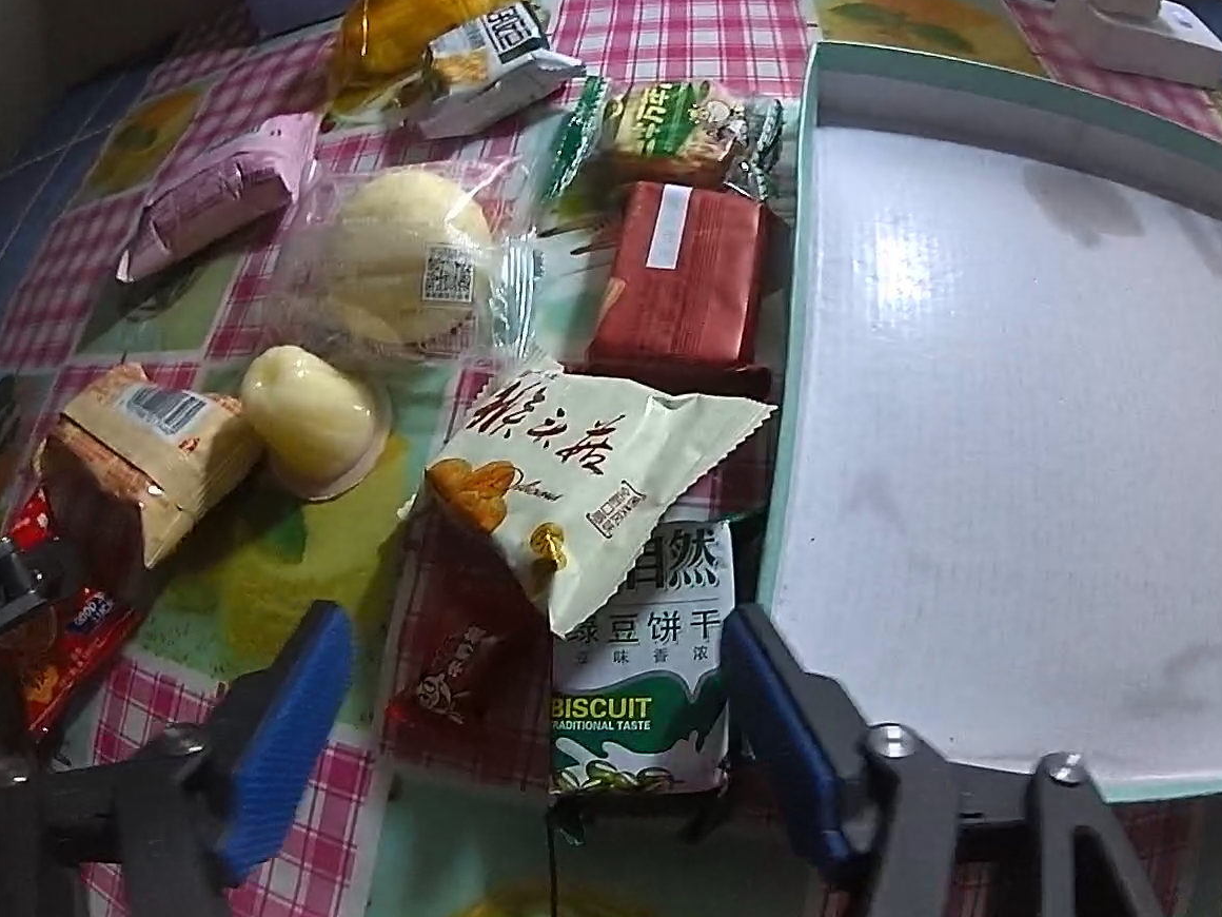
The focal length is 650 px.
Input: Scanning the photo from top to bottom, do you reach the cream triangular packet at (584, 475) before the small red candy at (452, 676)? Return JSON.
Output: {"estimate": "yes"}
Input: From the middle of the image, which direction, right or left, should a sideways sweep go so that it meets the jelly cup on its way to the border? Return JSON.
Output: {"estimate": "left"}
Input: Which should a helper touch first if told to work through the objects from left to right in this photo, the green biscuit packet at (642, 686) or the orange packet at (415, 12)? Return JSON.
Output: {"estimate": "the orange packet"}
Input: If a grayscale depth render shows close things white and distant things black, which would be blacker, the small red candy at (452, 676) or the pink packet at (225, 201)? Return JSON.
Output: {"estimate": "the pink packet"}
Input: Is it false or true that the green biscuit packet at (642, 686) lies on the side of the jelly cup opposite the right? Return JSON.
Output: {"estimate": "false"}
